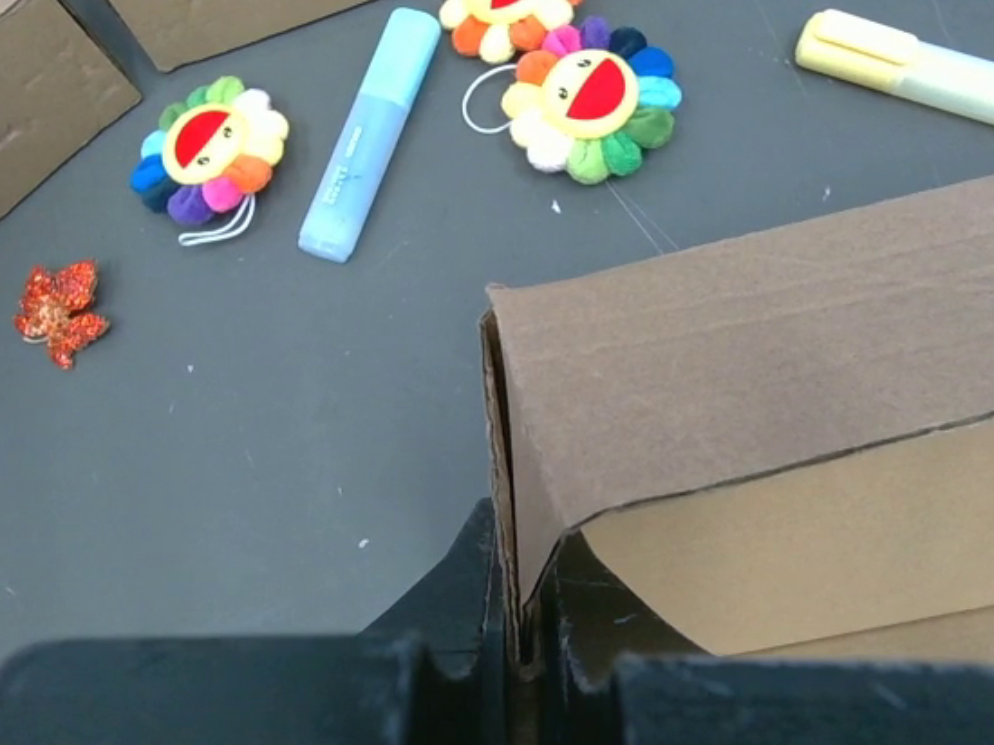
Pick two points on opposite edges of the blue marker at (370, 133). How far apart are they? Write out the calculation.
True span ~ 2.3 cm
Opposite edges: (345, 123), (395, 143)
Span in the image = sqrt((395 - 345)**2 + (143 - 123)**2) = 54 px
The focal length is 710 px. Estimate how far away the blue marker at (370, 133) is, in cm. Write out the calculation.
Depth = focal length * true span / span in the image = 710 * 2.3 / 54 = 30.2 cm
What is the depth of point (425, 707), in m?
0.04
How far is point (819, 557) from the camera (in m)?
0.21
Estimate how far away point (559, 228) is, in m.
0.30
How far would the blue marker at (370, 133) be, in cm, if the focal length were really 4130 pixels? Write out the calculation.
Depth = focal length * true span / span in the image = 4130 * 2.3 / 54 = 175.9 cm
